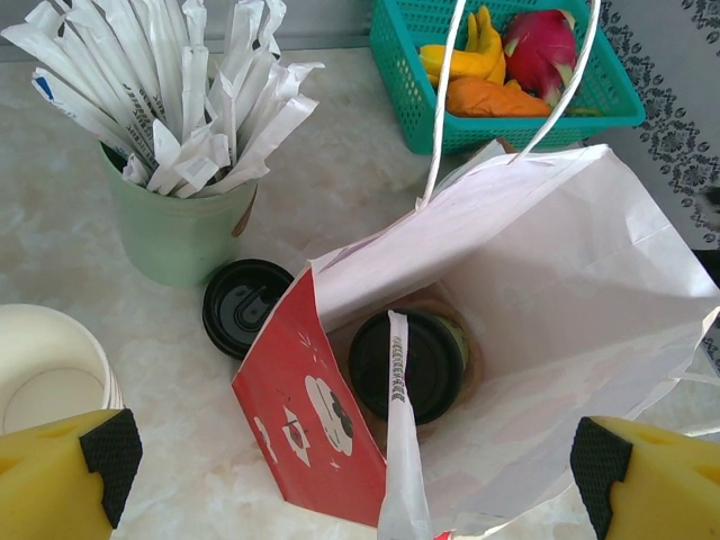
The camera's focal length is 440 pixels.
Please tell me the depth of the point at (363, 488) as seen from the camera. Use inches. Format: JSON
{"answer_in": 8.4}
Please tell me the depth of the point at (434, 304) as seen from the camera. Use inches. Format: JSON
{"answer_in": 17.2}
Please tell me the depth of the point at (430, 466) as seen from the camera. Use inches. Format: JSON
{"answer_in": 11.1}
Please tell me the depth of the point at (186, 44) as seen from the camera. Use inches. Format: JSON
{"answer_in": 10.6}
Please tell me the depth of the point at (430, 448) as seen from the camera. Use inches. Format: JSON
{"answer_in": 12.6}
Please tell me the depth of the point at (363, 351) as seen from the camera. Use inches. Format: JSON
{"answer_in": 13.4}
